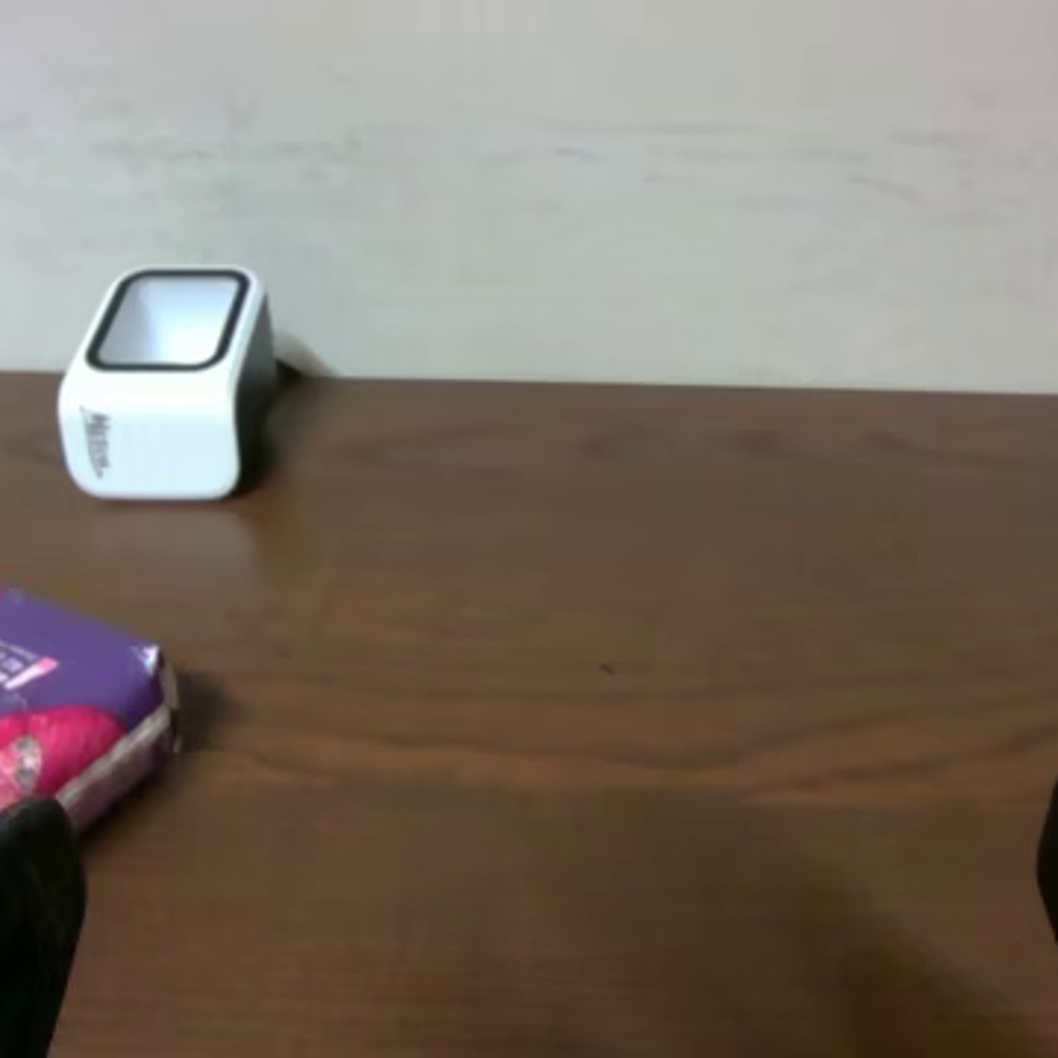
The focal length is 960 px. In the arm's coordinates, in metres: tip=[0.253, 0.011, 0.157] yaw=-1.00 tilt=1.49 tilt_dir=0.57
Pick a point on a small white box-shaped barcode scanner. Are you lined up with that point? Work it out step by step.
Small white box-shaped barcode scanner: pixel (168, 386)
Spot straight below the gripper: below the picture
Error right in the picture ~ -0.182 m
Error up in the picture ~ 0.369 m
Picture right, in the arm's axes = (cos(yaw), sin(yaw)) = (cos(-1.00), sin(-1.00)) = (0.540, -0.841)
Picture up, in the arm's axes = (-sin(yaw), cos(yaw)) = (0.841, 0.540)
Move = error right * picture right + error up * picture up = -0.182 * (0.540, -0.841) + 0.369 * (0.841, 0.540) = (0.212, 0.352) m
New position = tip + move = (0.253, 0.011) + (0.212, 0.352) = (0.465, 0.363) m
Distance to move = sqrt(0.212**2 + 0.352**2) = 0.411 m
Lined up (within 0.02 m)? 0.411 >= 0.02, so no
